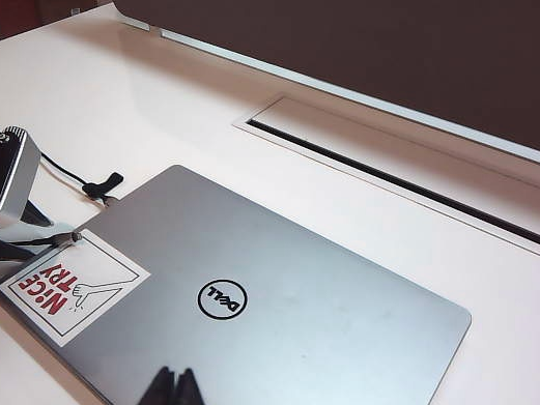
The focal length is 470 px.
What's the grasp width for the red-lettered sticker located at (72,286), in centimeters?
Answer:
Probably around 9.1cm.
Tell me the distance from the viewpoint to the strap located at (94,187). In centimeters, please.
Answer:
Roughly 51.0cm.
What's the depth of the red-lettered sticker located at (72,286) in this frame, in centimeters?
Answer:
Its depth is about 39.5cm.
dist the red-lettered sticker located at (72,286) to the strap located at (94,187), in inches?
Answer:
About 5.7in.
